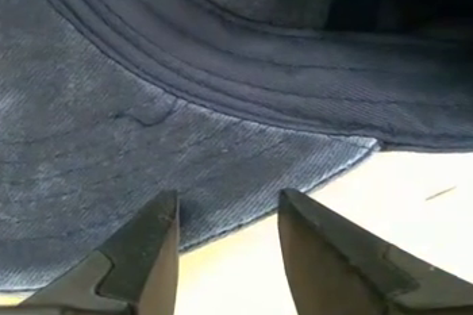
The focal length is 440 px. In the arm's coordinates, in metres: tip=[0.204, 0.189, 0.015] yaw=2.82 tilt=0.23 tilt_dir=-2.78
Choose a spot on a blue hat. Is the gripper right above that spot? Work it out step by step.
Blue hat: at (77, 100)
Where the gripper would land: (229, 200)
Error right in the image ≈ -0.039 m
Error up in the image ≈ 0.026 m
Image right, in the arm's axes = (cos(yaw), sin(yaw)) = (cos(2.82), sin(2.82)) = (-0.949, 0.316)
Image up, in the arm's axes = (-sin(yaw), cos(yaw)) = (-0.316, -0.949)
Move = error right * image right + error up * image up = -0.039 * (-0.949, 0.316) + 0.026 * (-0.316, -0.949) = (0.029, -0.037) m
Target = tip + move = (0.204, 0.189) + (0.029, -0.037) = (0.233, 0.152) m
Distance to move = sqrt(0.029^2 + (-0.037)^2) = 0.047 m
Lined up (within 0.02 m)? 0.047 >= 0.02, so no
